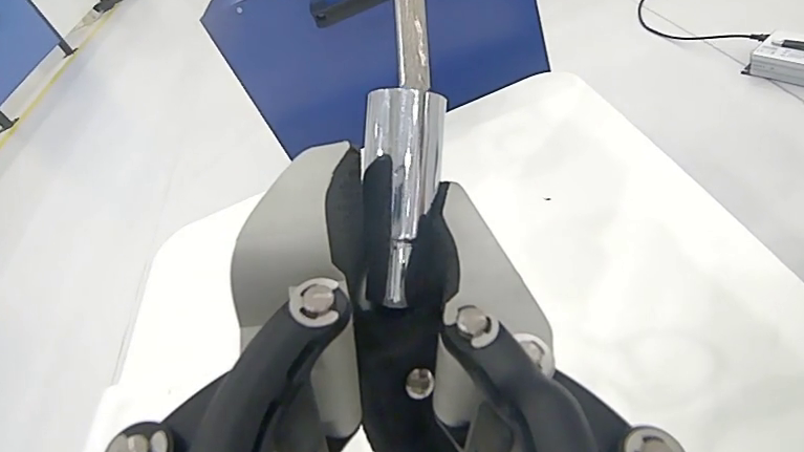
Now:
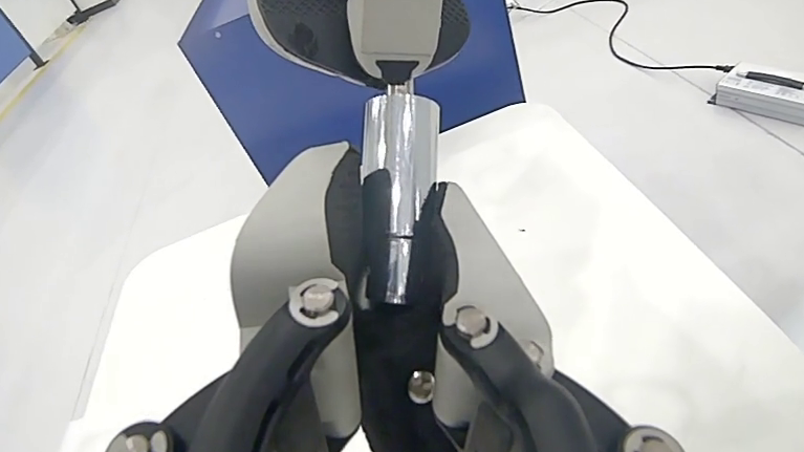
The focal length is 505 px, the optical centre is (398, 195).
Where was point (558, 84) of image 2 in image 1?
[585, 55]
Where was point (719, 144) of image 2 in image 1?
[753, 115]
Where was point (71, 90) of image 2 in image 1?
[100, 76]
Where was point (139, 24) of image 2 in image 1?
[164, 9]
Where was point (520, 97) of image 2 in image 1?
[545, 66]
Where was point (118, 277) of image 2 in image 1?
[150, 257]
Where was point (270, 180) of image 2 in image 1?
[288, 160]
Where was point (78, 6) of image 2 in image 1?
out of view
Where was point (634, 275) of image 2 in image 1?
[664, 242]
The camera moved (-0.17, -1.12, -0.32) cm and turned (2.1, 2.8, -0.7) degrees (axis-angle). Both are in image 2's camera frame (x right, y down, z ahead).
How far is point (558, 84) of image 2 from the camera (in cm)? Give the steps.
Same point in image 1: (585, 55)
Lens distortion: small
Without the rotation = (585, 55) rotated by (-2.1, -2.8, 0.7) degrees = (557, 79)
Parallax in y = 79 - 84 = -5 px, too small to triangulate
Estimated depth: about 176.9 cm
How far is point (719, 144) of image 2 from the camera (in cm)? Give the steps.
Same point in image 1: (753, 115)
Lens distortion: too large to triangulate
Estimated depth: about 130.9 cm
